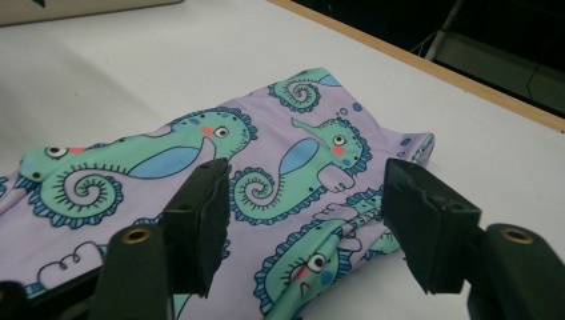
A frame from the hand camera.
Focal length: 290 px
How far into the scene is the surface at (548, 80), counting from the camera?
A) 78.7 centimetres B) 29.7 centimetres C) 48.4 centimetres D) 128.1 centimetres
D) 128.1 centimetres
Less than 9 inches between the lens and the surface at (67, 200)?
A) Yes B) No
A) Yes
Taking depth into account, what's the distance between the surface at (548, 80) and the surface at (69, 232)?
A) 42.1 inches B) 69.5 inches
B) 69.5 inches
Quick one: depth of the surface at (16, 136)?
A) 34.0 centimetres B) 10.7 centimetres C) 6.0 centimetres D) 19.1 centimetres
D) 19.1 centimetres
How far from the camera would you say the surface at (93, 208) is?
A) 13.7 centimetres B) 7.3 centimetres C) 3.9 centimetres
A) 13.7 centimetres
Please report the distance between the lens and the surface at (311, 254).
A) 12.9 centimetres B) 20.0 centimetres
A) 12.9 centimetres
